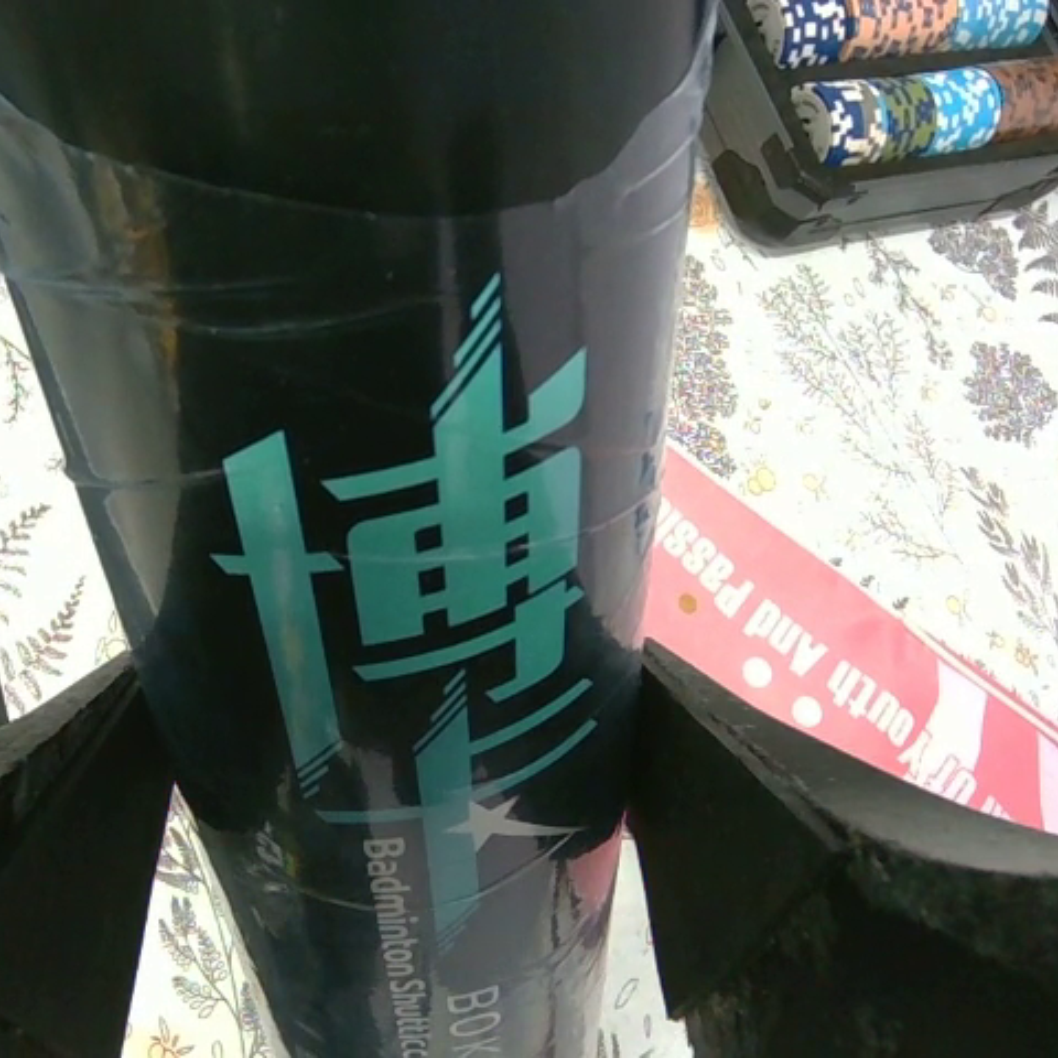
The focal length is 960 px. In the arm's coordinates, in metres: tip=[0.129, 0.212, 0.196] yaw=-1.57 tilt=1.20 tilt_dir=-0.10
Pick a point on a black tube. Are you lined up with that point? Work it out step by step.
Black tube: at (406, 333)
Where the gripper would land if lowered straight down: (396, 656)
Error right in the picture: about -0.020 m
Error up in the picture: about 0.010 m
Picture right, in the arm's axes = (cos(yaw), sin(yaw)) = (cos(-1.57), sin(-1.57)) = (0.001, -1.000)
Picture up, in the arm's axes = (-sin(yaw), cos(yaw)) = (1.000, 0.001)
Move = error right * picture right + error up * picture up = -0.020 * (0.001, -1.000) + 0.010 * (1.000, 0.001) = (0.010, 0.020) m
Target = tip + move = (0.129, 0.212) + (0.010, 0.020) = (0.139, 0.232) m
Distance to move = sqrt(0.010^2 + 0.020^2) = 0.022 m
Lined up (within 0.02 m)? 0.022 >= 0.02, so no
